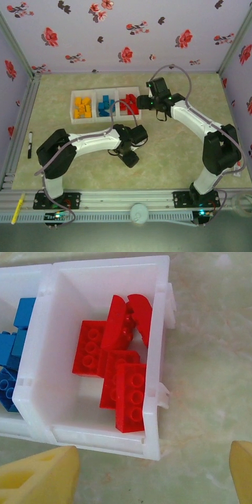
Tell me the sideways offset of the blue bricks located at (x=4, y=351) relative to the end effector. left 0.178 m
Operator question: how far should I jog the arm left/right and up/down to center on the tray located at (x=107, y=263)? left 0.041 m and up 0.072 m
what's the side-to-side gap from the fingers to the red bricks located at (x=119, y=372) left 0.031 m
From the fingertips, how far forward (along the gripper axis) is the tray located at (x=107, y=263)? 0.163 m
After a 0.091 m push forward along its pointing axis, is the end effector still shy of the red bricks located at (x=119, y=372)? yes
